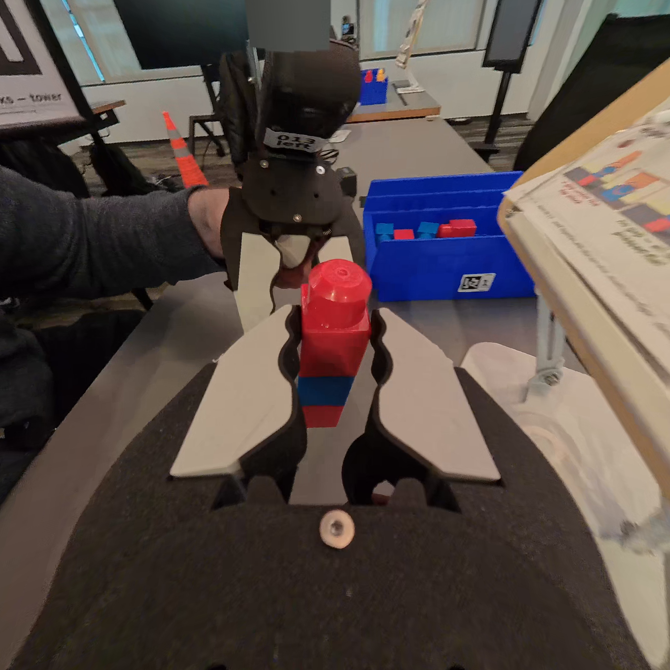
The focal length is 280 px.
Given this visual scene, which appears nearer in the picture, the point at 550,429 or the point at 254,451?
the point at 254,451

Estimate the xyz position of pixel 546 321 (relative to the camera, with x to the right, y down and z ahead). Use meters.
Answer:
(0.178, -0.011, 0.237)

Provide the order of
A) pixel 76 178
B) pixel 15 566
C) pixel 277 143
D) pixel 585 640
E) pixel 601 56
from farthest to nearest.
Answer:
1. pixel 76 178
2. pixel 601 56
3. pixel 15 566
4. pixel 277 143
5. pixel 585 640

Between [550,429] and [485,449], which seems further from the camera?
[550,429]

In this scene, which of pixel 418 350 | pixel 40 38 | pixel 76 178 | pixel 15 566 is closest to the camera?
pixel 418 350

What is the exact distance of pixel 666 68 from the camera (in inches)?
7.27

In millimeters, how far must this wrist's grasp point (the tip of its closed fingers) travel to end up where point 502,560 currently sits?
111

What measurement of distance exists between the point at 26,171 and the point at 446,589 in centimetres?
171.0

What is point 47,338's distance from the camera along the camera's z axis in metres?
0.43

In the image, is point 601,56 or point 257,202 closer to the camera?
point 257,202

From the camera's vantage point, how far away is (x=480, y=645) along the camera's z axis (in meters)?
0.04

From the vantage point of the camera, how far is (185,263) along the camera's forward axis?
0.32 m

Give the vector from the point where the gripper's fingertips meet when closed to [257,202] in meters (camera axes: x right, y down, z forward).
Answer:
(-0.054, -0.080, 0.048)

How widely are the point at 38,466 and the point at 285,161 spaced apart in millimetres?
369

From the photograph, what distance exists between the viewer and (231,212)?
192 millimetres

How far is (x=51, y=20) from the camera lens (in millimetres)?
3599

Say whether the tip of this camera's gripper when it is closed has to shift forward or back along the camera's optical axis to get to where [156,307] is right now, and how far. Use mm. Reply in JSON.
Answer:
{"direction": "forward", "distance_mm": 299}

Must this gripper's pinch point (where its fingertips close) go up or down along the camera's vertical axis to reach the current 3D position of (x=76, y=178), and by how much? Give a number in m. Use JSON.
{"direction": "up", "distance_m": 0.736}

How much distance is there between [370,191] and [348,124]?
4.352 feet

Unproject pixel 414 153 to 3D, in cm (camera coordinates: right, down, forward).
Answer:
(29.7, -68.1, 105.1)

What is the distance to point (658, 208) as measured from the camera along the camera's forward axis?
0.14m

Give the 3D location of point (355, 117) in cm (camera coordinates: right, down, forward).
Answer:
(10.7, -115.9, 149.7)

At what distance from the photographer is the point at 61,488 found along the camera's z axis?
0.26 metres

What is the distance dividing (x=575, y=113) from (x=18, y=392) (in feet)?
5.11

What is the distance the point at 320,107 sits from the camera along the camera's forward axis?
133 mm

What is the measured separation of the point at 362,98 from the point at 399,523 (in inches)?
84.22

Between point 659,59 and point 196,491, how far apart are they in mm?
1322
